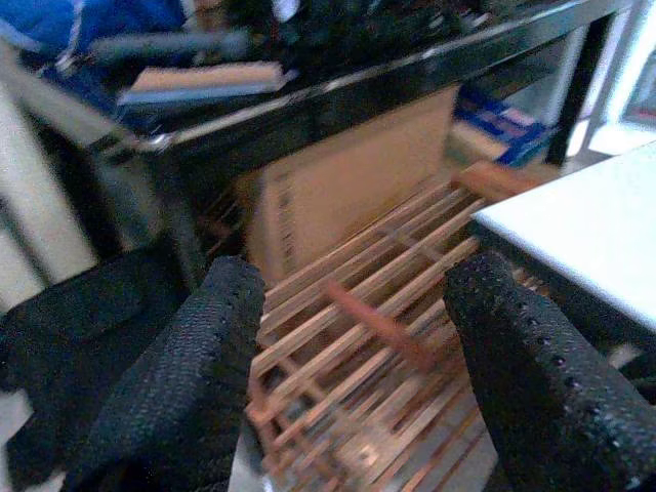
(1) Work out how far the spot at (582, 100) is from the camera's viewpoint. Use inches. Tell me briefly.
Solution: Roughly 47.9 in.
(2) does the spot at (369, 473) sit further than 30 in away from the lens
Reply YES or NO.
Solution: NO
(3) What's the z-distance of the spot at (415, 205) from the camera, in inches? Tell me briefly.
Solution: That's 26.5 in.
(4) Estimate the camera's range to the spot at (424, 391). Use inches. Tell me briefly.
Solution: The camera is 16.3 in from the spot at (424, 391).
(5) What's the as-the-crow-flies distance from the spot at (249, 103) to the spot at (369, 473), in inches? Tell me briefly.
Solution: roughly 15.1 in
